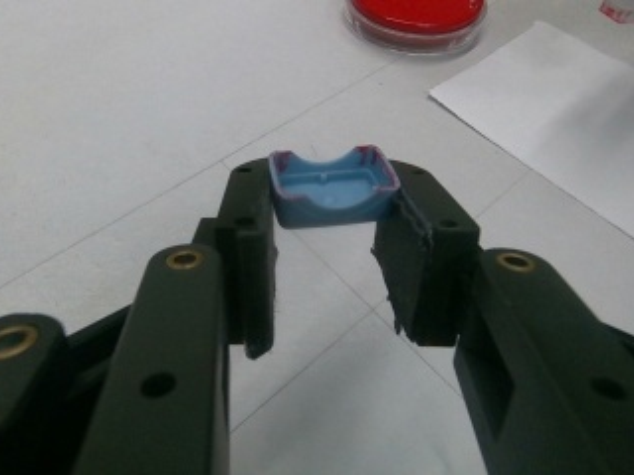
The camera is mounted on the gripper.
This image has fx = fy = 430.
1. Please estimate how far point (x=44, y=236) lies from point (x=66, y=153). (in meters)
0.044m.
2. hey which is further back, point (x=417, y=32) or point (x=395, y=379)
Point (x=417, y=32).
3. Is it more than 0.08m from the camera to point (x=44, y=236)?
Yes.
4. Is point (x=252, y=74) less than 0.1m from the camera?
No.
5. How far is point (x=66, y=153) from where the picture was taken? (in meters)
0.185m.
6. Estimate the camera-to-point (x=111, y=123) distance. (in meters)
0.196m.
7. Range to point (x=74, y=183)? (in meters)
0.176m.
